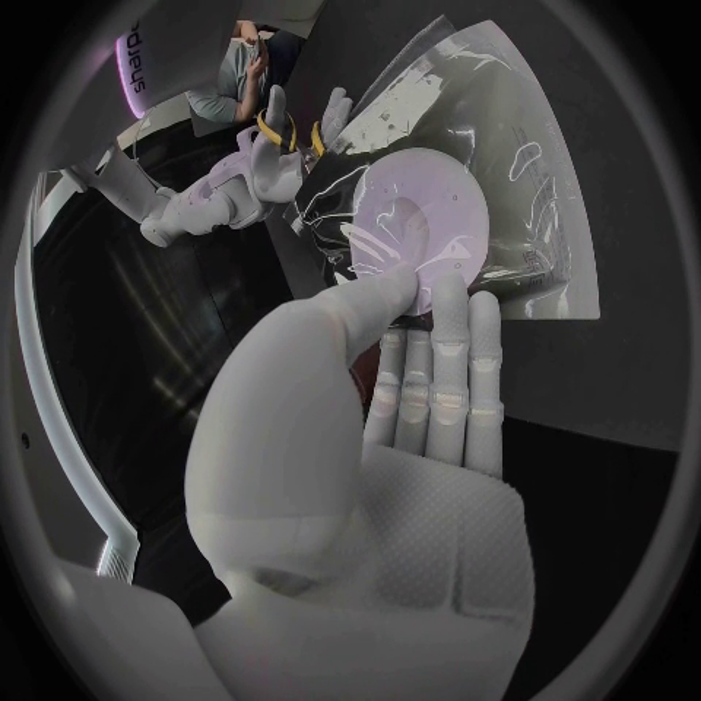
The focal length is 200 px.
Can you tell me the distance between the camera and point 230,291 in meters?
0.945

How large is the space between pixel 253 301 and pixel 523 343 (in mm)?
1170

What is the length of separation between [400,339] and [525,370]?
8.84 inches

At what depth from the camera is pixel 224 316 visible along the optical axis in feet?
3.116

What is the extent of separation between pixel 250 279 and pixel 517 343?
3.843ft

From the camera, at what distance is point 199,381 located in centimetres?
93.5

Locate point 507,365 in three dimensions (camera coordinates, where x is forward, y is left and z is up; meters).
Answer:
(0.227, -0.218, -0.016)

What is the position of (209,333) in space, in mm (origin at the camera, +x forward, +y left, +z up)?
(920, 798, 80)

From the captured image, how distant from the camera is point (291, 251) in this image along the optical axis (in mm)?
564

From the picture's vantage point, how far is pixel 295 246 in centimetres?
53.0

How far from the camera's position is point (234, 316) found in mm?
984

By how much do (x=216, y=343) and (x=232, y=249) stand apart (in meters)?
0.437

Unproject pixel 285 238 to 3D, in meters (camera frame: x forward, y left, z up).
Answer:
(0.558, 0.212, 0.284)

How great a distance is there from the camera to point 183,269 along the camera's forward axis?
0.774 m

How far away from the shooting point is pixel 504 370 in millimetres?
235

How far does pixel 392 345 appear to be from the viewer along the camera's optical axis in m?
0.122

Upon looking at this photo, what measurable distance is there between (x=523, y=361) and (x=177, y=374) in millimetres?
1389

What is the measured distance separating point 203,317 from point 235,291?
0.710ft
